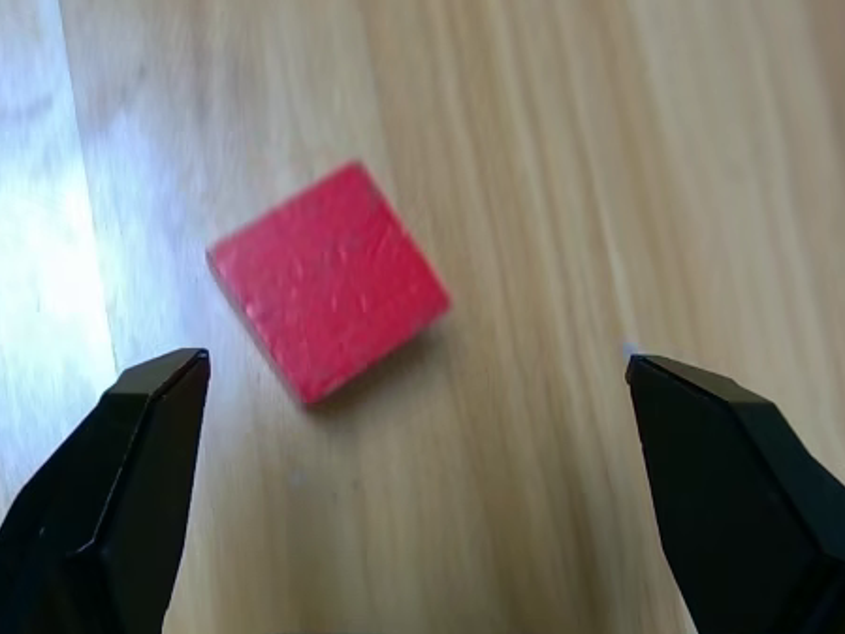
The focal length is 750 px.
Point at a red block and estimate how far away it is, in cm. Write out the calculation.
Location: (326, 275)
Edges: (280, 208), (380, 359)
Apparent size = sqrt((380 - 280)^2 + (359 - 208)^2) = 181 px
Real size: about 3.9 cm
Distance = focal length * real size / apparent size = 750 * 3.9 / 181 = 16.2 cm
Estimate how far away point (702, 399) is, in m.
0.105
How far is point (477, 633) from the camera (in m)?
0.195
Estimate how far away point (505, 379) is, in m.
0.202
